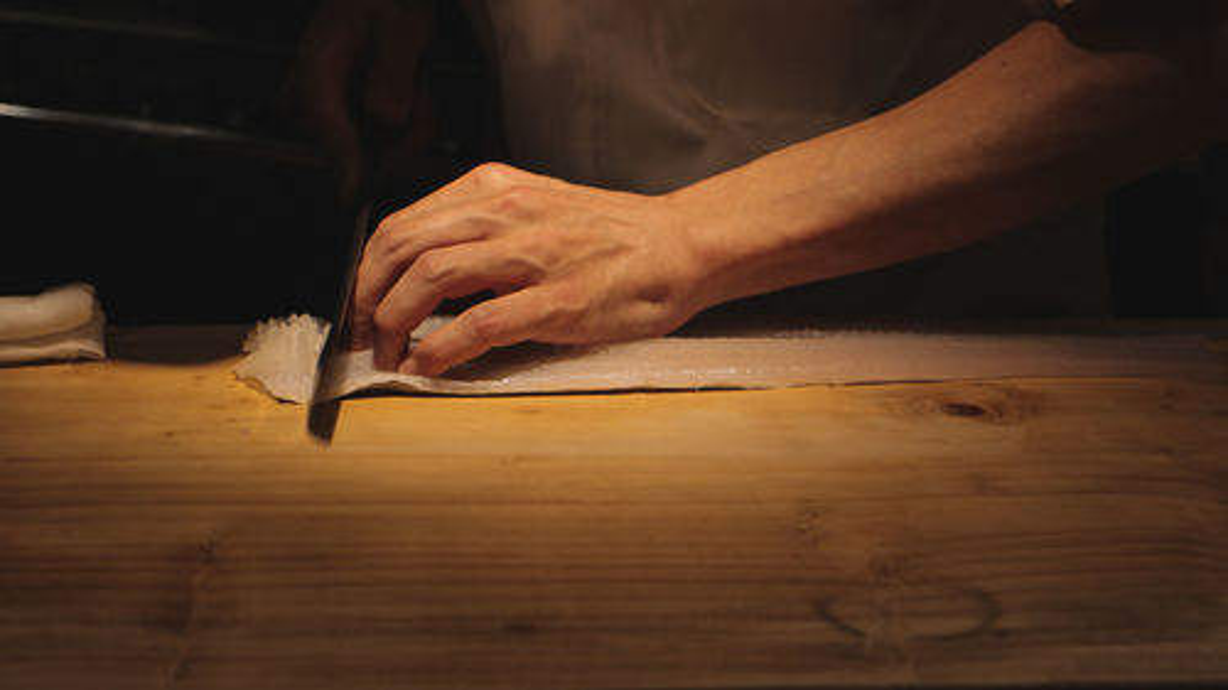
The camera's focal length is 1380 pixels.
| the knife at (340, 327) z distance from camera | 0.72 m. |
| depth reading for point (1, 445) | 0.64 m. |
| more remote of point (1086, 295) and point (924, 573) | Point (1086, 295). |
| the knife at (340, 327) to point (924, 573) dist | 0.33 m. |
| point (548, 84) z distance from camera | 0.95 m. |
